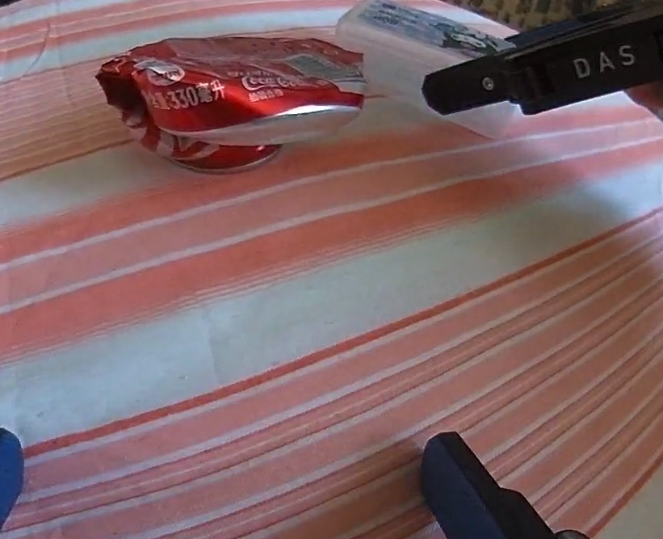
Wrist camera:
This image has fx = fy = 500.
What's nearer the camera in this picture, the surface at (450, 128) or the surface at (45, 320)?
The surface at (45, 320).
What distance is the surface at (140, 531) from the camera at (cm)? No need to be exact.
9 centimetres.
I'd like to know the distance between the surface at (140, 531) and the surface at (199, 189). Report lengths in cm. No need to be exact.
11 centimetres.
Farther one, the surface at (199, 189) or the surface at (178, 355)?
The surface at (199, 189).
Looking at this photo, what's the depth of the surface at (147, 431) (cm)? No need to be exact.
11 centimetres.
